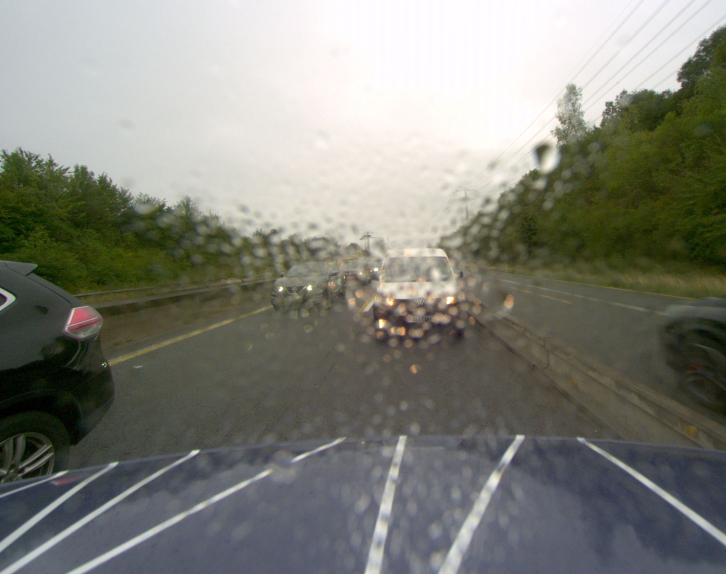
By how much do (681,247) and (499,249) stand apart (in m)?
29.6

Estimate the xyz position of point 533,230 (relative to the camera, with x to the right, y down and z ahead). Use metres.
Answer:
(16.98, -5.51, 32.00)

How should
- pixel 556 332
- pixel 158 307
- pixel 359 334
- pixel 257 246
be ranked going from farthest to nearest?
1. pixel 257 246
2. pixel 158 307
3. pixel 359 334
4. pixel 556 332

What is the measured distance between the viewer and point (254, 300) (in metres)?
14.5

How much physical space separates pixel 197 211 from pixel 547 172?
53.6 m

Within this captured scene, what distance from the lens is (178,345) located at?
8.17m

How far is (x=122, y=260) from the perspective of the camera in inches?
1503

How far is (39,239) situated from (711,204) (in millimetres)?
44218

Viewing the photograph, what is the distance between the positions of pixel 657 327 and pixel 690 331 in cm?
54

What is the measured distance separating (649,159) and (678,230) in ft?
35.3

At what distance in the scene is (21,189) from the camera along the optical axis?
111 feet

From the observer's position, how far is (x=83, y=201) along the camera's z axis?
4125 centimetres

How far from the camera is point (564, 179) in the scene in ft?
125

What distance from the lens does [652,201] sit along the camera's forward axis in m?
18.1

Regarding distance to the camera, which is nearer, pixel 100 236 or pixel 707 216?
pixel 707 216

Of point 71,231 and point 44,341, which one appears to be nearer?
point 44,341

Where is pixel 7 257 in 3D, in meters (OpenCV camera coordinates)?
(-25.69, -2.35, 28.77)

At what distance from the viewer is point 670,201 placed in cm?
1626

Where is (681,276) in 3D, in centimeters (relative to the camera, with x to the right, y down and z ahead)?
(1418, -45, 1373)

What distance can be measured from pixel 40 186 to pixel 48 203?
5464 mm

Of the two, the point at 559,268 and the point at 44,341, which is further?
the point at 559,268

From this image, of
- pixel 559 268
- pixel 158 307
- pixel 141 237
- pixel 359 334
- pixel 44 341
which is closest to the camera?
pixel 44 341

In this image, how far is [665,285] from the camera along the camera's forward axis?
469 inches
